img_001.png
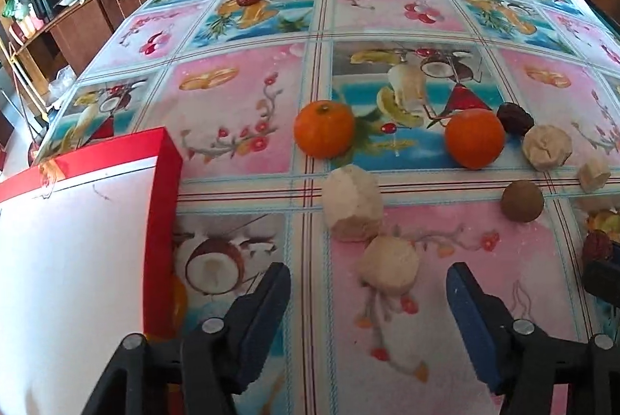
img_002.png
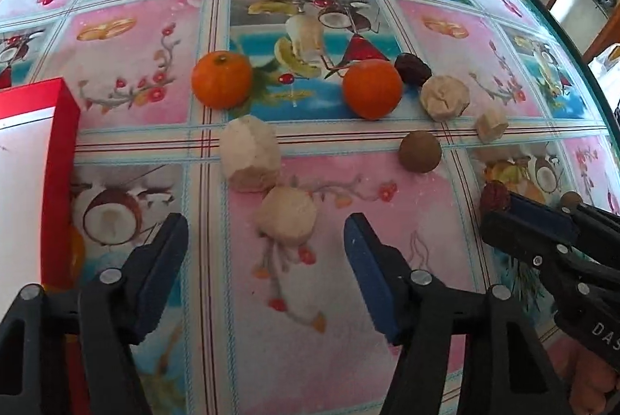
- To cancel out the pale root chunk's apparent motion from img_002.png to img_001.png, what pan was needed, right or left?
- Right.
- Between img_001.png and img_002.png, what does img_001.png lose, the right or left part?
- Right.
